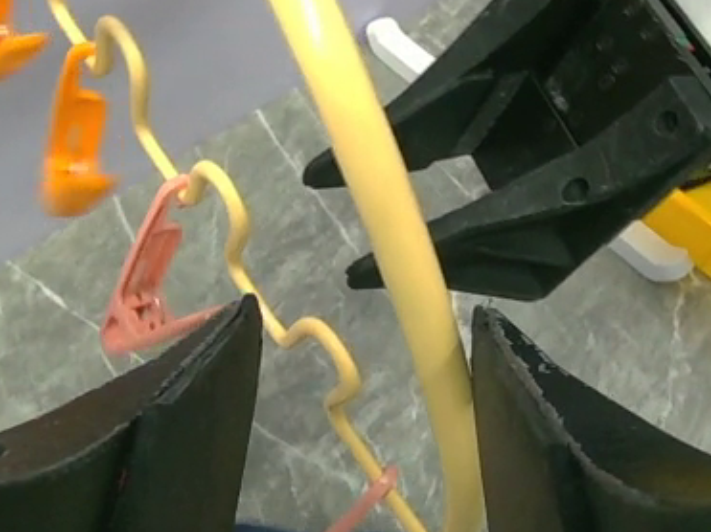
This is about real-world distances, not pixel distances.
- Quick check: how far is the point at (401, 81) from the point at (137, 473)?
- ~66.7 centimetres.
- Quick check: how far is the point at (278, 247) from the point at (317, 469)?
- ~17.9 centimetres.
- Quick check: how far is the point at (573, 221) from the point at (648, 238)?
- ~39.7 centimetres.
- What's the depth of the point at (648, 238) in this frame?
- ~60.8 centimetres.
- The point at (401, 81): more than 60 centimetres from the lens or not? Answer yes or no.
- Yes.
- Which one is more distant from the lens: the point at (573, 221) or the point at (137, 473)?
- The point at (573, 221).
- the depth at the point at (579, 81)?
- ~25.0 centimetres.
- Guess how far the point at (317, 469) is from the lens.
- ~49.8 centimetres.
